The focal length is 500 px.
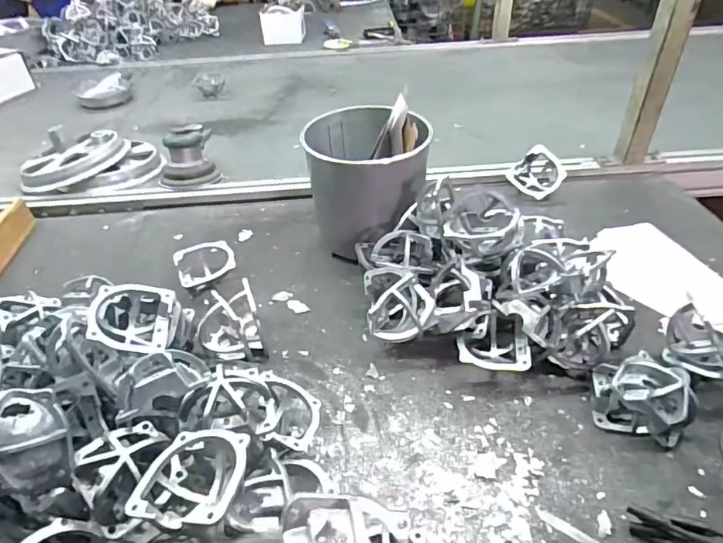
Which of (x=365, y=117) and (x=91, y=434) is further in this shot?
(x=365, y=117)

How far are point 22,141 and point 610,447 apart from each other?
1.319m

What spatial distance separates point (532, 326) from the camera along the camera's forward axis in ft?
1.807

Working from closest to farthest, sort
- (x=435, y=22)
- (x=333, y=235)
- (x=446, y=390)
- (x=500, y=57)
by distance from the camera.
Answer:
(x=446, y=390)
(x=333, y=235)
(x=500, y=57)
(x=435, y=22)

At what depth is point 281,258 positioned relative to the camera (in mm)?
777

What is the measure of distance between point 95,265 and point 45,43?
4.384 ft

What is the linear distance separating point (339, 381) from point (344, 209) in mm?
254

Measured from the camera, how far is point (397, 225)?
26.81 inches

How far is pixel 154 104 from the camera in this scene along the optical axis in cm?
133.2

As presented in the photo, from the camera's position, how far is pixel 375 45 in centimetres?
164.3

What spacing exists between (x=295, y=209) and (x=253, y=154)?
0.342 meters

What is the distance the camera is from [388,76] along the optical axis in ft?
4.721

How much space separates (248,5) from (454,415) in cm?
239.5

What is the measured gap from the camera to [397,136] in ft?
2.356

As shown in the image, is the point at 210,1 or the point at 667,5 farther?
the point at 210,1

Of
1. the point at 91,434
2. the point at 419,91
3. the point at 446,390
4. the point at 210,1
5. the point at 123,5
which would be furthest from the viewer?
the point at 210,1

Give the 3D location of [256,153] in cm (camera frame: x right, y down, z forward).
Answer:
(-24.8, -27.7, 116.6)

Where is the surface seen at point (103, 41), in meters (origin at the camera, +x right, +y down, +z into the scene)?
(-0.872, -0.775, 1.672)

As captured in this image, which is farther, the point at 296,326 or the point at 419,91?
the point at 419,91

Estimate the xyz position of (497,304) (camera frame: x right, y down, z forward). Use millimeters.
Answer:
(161, 39, 590)

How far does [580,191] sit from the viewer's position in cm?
88.5

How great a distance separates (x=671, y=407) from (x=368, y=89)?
1.132 meters

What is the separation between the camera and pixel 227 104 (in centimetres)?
130.8
